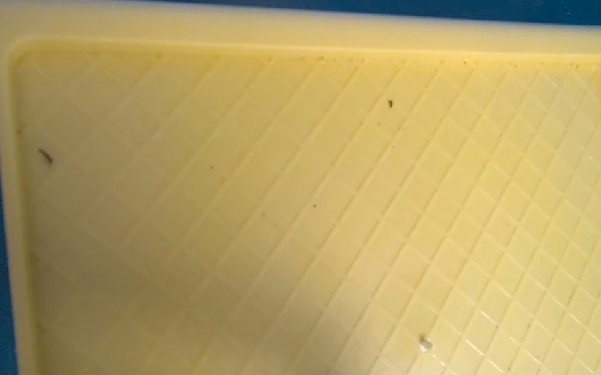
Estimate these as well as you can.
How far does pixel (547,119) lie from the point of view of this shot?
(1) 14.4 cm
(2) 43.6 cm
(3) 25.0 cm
(1) 14.4 cm
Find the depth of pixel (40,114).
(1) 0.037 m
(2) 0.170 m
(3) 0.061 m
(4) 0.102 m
(4) 0.102 m
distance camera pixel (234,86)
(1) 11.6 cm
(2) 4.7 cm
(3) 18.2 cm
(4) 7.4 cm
(1) 11.6 cm
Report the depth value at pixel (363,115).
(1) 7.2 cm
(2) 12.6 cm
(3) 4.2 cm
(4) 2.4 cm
(2) 12.6 cm
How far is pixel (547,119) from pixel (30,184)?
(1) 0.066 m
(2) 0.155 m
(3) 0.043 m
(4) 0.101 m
(2) 0.155 m
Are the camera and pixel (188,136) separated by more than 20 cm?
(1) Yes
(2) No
(2) No
